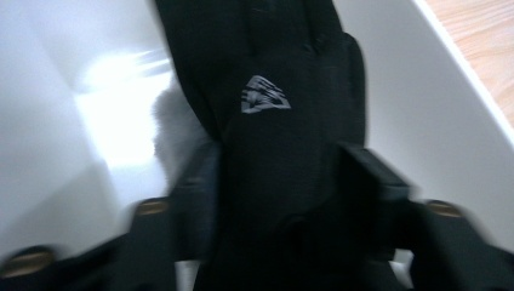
[request] how far apart the small grey logo at (264, 95) and the glove at (273, 158)
In centimeters, please.
[reply] 2.7 cm.
[request] What would you say the width of the small grey logo is, in centimeters?
[reply] 1.7 cm.
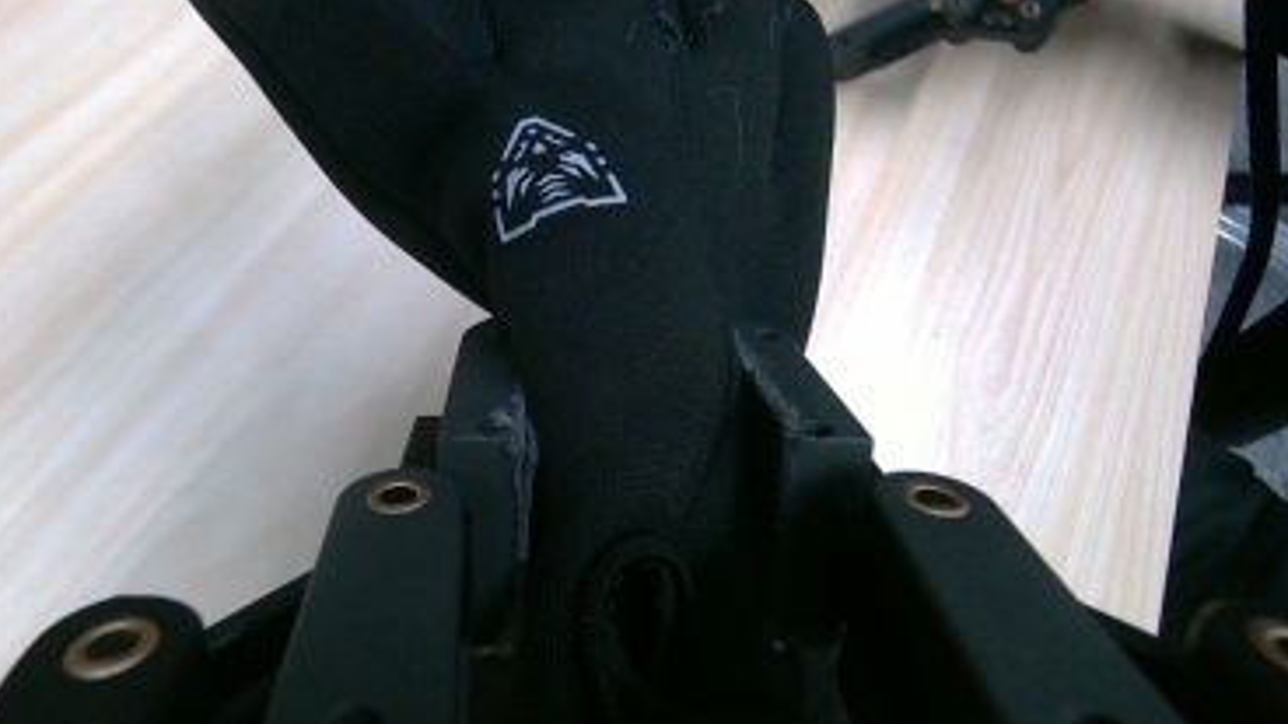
[request] What would you say the width of the small white emblem is, in centimeters?
[reply] 1.5 cm.
